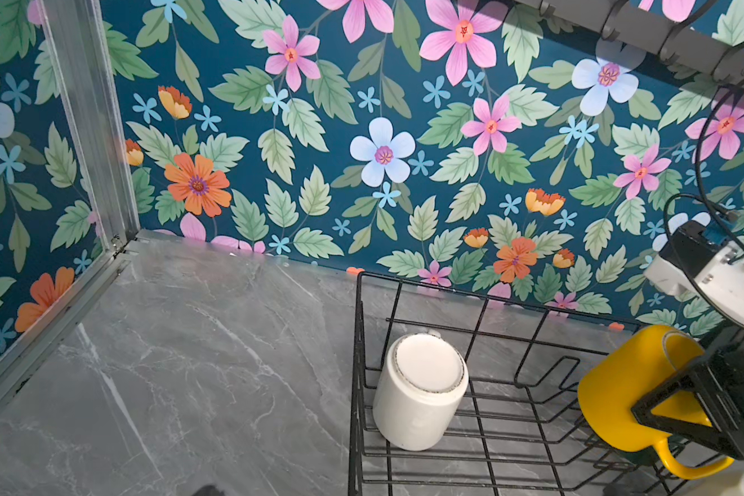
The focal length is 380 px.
**Question:** The white mug near x=426, y=375: how wide in centimetres? Just the number.
**Answer:** 7.8

**Question:** How far into the scene is the white mug near x=426, y=375, counting from the camera in centimetres? Just the number.
**Answer:** 35.7

